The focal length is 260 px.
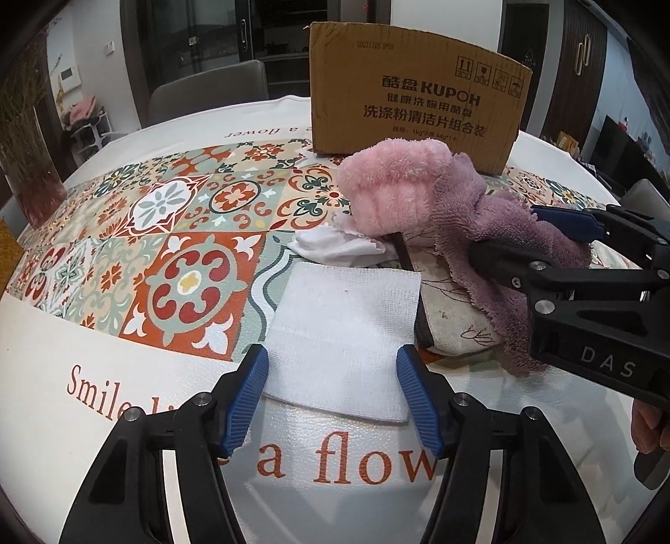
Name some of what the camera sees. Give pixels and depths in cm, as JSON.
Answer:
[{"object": "cardboard box", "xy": [414, 96], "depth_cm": 18.9}, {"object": "purple towel", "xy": [498, 234], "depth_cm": 10.7}, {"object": "white cloth", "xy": [344, 330], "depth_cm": 13.1}]

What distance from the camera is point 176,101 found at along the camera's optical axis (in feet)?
1.573

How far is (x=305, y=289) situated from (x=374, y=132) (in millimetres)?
186

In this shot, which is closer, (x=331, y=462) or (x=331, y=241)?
(x=331, y=462)

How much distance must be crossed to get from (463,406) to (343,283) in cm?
9.5

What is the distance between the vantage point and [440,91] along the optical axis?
0.588ft

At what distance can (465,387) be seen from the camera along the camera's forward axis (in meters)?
0.113

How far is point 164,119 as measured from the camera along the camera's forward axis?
499mm

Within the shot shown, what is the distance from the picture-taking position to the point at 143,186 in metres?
0.248

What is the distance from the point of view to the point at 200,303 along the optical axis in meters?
0.144

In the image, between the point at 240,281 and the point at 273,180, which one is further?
the point at 273,180

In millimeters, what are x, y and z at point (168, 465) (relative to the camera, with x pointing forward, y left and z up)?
(86, 83, -91)

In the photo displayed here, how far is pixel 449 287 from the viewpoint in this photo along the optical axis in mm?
132

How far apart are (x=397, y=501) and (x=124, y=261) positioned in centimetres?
25.3

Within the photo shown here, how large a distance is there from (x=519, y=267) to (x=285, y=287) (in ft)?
0.412

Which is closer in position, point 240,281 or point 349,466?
point 349,466

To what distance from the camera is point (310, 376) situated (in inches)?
4.66

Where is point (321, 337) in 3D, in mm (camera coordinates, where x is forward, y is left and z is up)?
(130, 5, -27)
